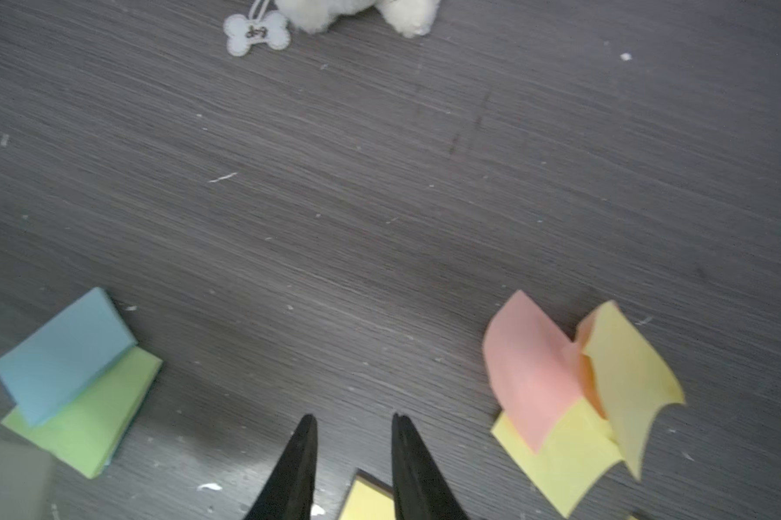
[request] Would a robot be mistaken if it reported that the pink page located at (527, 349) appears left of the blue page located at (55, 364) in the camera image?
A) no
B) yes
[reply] B)
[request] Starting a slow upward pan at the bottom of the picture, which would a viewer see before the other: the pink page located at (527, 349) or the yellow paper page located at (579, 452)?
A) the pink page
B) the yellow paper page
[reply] B)
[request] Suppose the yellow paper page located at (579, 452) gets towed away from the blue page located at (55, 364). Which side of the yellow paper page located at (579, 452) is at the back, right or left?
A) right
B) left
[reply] B)
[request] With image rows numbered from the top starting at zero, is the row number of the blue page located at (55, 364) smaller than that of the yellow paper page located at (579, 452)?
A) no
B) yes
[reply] B)
